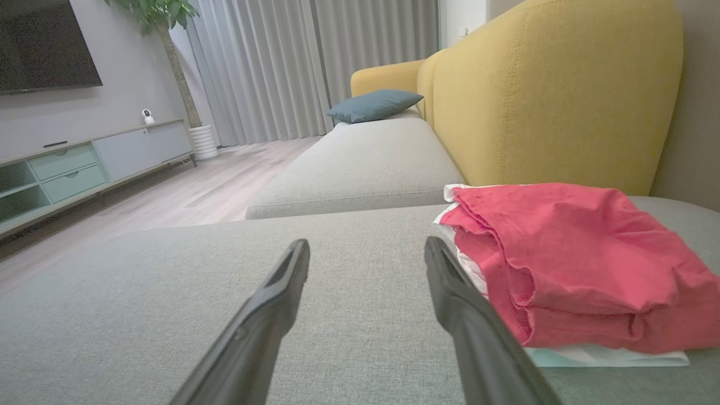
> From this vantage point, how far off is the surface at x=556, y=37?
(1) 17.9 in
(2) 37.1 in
(1) 17.9 in
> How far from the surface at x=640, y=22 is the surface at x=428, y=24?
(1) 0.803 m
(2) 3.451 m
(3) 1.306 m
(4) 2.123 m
(2) 3.451 m
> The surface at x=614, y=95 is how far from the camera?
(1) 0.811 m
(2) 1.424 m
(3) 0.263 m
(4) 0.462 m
(4) 0.462 m
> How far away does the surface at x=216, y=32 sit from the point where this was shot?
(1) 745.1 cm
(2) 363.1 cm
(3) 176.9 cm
(2) 363.1 cm
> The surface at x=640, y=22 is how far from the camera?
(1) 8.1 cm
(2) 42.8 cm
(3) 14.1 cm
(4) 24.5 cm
(2) 42.8 cm
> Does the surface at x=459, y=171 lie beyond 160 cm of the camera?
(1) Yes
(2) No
(2) No
